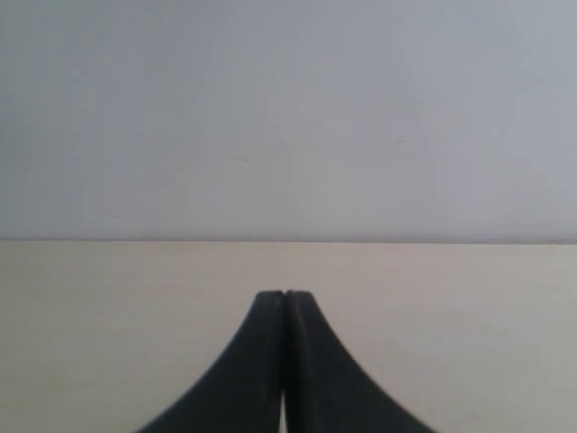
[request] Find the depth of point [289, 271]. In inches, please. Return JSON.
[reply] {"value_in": 25.9}
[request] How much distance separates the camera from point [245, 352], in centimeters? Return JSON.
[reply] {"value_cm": 8.7}
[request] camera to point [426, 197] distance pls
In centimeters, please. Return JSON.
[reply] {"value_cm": 78.9}
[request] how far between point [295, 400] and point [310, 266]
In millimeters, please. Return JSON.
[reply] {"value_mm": 593}
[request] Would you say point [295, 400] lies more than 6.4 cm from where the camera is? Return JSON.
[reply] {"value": true}
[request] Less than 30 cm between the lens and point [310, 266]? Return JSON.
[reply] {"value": false}
